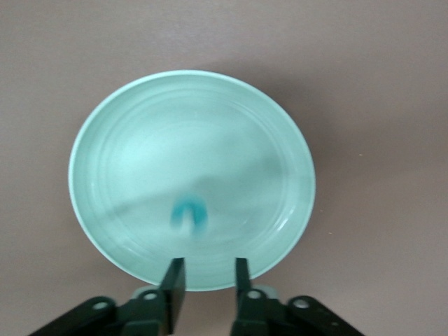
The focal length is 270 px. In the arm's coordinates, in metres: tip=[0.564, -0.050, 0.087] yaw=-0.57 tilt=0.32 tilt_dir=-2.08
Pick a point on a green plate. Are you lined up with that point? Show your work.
Green plate: pixel (141, 140)
Where the gripper would land: (212, 202)
Error right in the picture ≈ -0.055 m
Error up in the picture ≈ 0.058 m
Picture right, in the arm's axes = (cos(yaw), sin(yaw)) = (cos(-0.57), sin(-0.57)) = (0.842, -0.540)
Picture up, in the arm's axes = (-sin(yaw), cos(yaw)) = (0.540, 0.842)
Move = error right · picture right + error up · picture up = -0.055 · (0.842, -0.540) + 0.058 · (0.540, 0.842) = (-0.015, 0.079) m
Target = tip + move = (0.564, -0.050) + (-0.015, 0.079) = (0.549, 0.029) m
Length of the move = √((-0.015)² + 0.079²) = 0.080 m
Lined up (within 0.02 m)? 0.080 ≥ 0.02, so no
